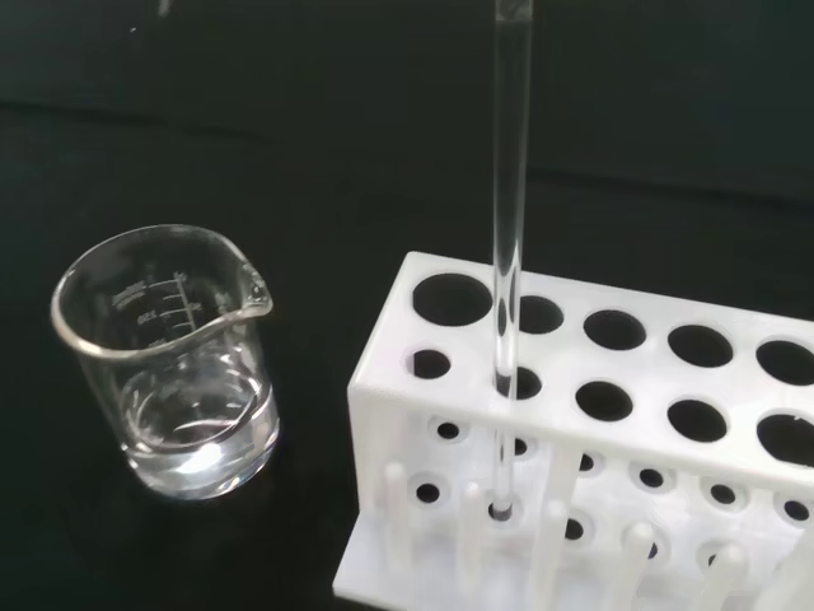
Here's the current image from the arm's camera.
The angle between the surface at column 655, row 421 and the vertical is 88°.
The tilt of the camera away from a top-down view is 45°.
